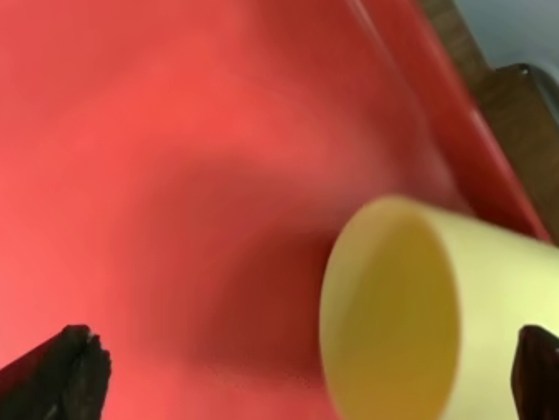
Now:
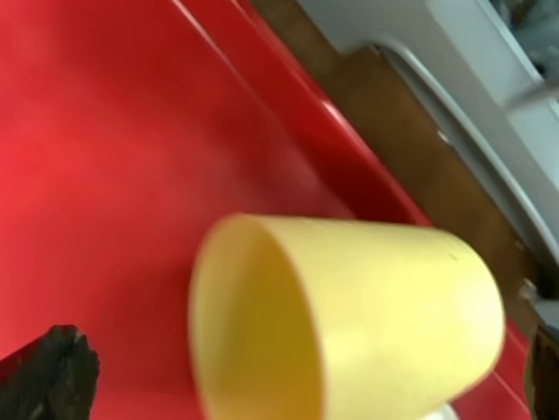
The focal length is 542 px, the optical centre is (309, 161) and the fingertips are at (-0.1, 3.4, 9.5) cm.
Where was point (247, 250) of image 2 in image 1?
[387, 231]
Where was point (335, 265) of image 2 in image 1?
[478, 259]
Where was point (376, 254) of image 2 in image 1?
[513, 258]
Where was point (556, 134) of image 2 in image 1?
out of view
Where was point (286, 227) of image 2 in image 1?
[439, 215]
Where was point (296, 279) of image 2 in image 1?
[446, 262]
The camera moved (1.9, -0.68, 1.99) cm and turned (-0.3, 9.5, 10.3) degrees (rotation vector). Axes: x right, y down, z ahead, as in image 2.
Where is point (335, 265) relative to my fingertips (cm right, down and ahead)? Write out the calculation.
Same point in image 1: (478, 259)
Lens distortion: small
With the camera's turn undone = (478, 259) rotated by (0.3, -9.5, -10.3) degrees = (398, 230)
Disparity in x = 398 - 335 = 63 px
Pixels from centre = 398 - 309 = 89 px
Depth = (focal length * move right - pixels from centre * move ahead) / disparity = (542 * 1.9 - 89 * 1.99) / 63 = (1029.8 - 177.11) / 63 = 852.69 / 63 = 13.5 cm
Right of the camera = (x - centre x) * depth / focal length = (335 - 309) * 13.5 / 542 = 0.6 cm
Down from the camera = (y - centre y) * depth / focal length = (265 - 161) * 13.5 / 542 = 2.6 cm
From the fingertips = (right, down, depth) - fingertips = (0.6, 2.6, 13.5) - (-0.1, 3.4, 9.5) = (0.7, -0.8, 4.0) cm
Is that point where the fingertips would close? no
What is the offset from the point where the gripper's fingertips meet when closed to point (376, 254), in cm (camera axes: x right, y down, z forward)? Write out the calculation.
Same point in image 1: (513, 258)
Lens distortion: small
With the camera's turn undone = (513, 258) rotated by (0.3, -9.5, -10.3) degrees = (429, 222)
Disparity in x = 429 - 376 = 53 px
Pixels from centre = 429 - 309 = 120 px
Depth = (focal length * move right - pixels from centre * move ahead) / disparity = (542 * 1.9 - 120 * 1.99) / 53 = (1029.8 - 238.8) / 53 = 791 / 53 = 14.9 cm
Right of the camera = (x - centre x) * depth / focal length = (376 - 309) * 14.9 / 542 = 1.8 cm
Down from the camera = (y - centre y) * depth / focal length = (254 - 161) * 14.9 / 542 = 2.6 cm
From the fingertips = (right, down, depth) - fingertips = (1.8, 2.6, 14.9) - (-0.1, 3.4, 9.5) = (1.9, -0.8, 5.4) cm
Is that point where the fingertips would close? no
